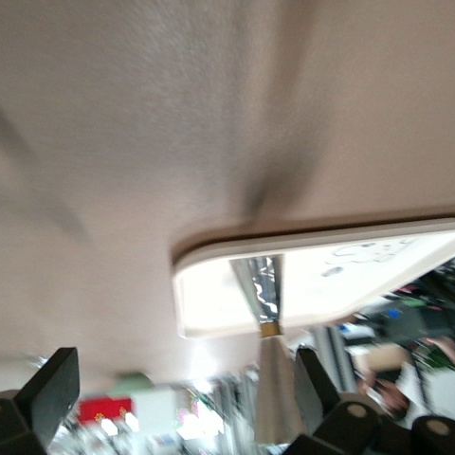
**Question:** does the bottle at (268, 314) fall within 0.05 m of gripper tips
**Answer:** no

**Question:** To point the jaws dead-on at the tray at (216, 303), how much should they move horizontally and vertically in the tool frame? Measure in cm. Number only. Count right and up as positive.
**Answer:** [+1.7, -3.0]

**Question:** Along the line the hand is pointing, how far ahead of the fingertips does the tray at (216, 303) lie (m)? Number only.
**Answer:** 0.210

